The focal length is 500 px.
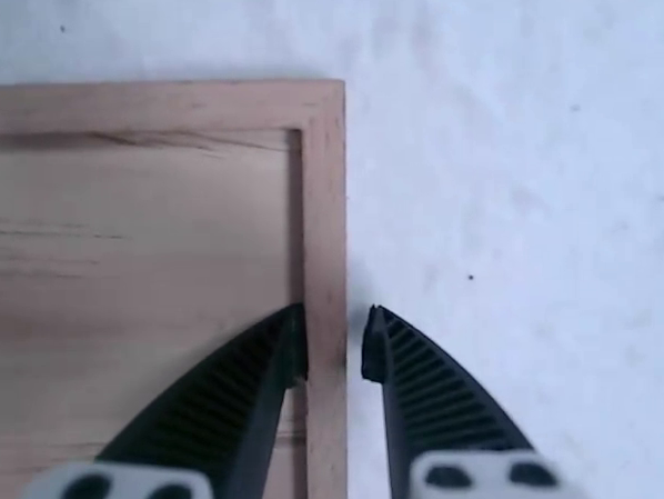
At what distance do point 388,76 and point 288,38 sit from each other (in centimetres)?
2.5

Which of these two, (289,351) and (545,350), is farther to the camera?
(545,350)

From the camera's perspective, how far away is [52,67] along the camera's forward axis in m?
0.117

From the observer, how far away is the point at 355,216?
0.129m

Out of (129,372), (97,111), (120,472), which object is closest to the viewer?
(120,472)

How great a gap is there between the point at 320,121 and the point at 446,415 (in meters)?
0.068

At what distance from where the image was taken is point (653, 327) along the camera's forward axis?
5.41 inches

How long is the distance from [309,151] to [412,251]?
3.8 centimetres

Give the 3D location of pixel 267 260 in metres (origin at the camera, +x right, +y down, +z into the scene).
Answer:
(-0.016, 0.003, 0.127)

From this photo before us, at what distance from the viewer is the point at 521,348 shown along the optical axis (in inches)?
5.41

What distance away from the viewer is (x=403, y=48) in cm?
12.0

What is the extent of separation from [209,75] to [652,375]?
0.144 metres

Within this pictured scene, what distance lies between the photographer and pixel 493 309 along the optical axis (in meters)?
0.135

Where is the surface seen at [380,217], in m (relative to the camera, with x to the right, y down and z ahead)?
(0.012, -0.008, 0.129)

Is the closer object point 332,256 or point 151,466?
point 151,466

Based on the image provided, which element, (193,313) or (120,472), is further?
(193,313)

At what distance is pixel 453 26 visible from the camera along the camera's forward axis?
0.393 ft

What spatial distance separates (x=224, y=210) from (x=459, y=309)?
67 mm

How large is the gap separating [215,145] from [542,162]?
0.081 m

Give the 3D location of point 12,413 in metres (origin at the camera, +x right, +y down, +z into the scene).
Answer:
(-0.084, 0.044, 0.135)

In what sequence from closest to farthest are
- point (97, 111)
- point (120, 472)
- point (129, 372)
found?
point (120, 472) → point (97, 111) → point (129, 372)

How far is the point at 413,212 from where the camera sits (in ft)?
0.422

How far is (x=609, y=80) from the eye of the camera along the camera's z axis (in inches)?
4.88
